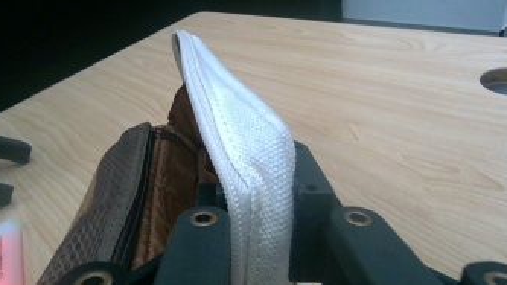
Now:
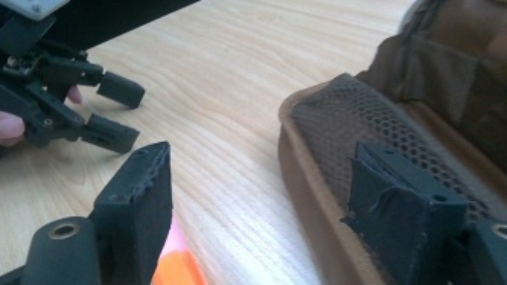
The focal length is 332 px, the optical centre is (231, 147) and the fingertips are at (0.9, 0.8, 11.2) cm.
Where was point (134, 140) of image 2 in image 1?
[11, 195]
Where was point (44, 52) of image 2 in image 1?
out of view
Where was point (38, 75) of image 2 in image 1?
out of view
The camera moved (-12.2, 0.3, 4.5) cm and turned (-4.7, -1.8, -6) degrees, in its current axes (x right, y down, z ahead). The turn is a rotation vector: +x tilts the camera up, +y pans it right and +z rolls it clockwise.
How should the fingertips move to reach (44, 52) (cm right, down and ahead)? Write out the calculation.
Same point in image 1: out of view, so can't triangulate
Depth ≈ 27.1 cm
Right of the camera = (x − centre x) × depth ÷ focal length = (44 − 231) × 27.1 ÷ 332 = -15.3 cm
Down from the camera = (y − centre y) × depth ÷ focal length = (52 − 147) × 27.1 ÷ 332 = -7.8 cm
Offset = (right, down, depth) − fingertips = (-15.3, -7.8, 27.1) − (0.9, 0.8, 11.2) = (-16.2, -8.6, 15.9) cm
If I closed now, would that point be between the fingertips? no
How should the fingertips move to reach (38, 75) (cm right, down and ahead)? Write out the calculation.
Same point in image 1: out of view, so can't triangulate
Depth ≈ 26.7 cm
Right of the camera ≈ -15.7 cm
Down from the camera ≈ -5.8 cm
Offset = (right, down, depth) − fingertips = (-15.7, -5.8, 26.7) − (0.9, 0.8, 11.2) = (-16.6, -6.6, 15.5) cm
If I closed now, would that point be between the fingertips? no
